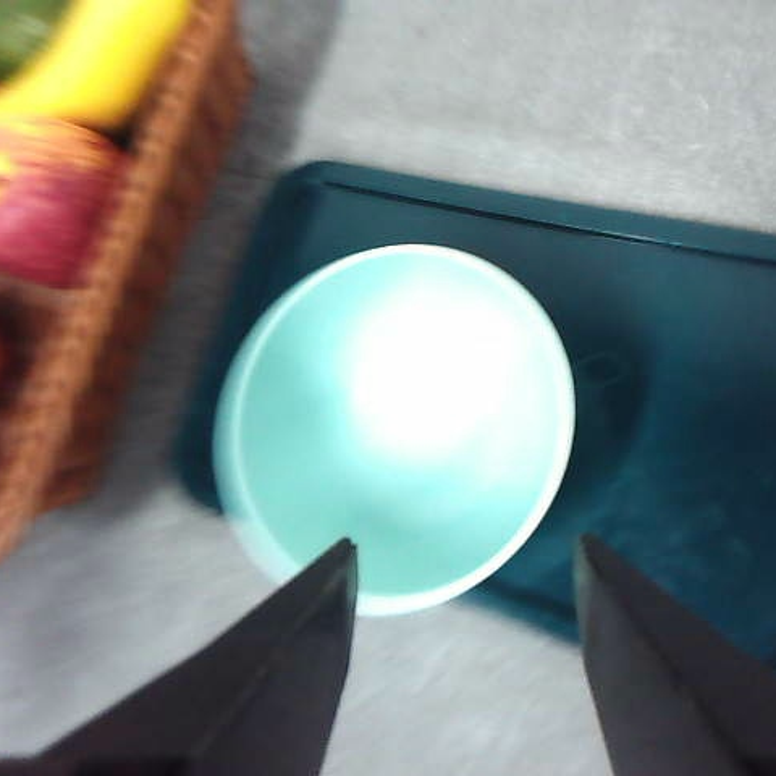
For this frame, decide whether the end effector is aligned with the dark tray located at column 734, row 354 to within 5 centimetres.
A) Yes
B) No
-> B) No
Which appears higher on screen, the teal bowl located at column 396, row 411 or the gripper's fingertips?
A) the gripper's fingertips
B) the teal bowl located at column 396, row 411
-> B) the teal bowl located at column 396, row 411
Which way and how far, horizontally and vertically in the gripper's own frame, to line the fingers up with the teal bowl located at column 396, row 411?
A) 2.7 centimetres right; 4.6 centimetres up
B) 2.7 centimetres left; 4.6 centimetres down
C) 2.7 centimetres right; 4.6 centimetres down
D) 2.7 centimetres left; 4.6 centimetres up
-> B) 2.7 centimetres left; 4.6 centimetres down
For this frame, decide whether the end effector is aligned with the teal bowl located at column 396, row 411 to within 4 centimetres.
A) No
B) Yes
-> A) No
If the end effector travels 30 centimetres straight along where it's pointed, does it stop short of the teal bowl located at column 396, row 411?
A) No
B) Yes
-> A) No
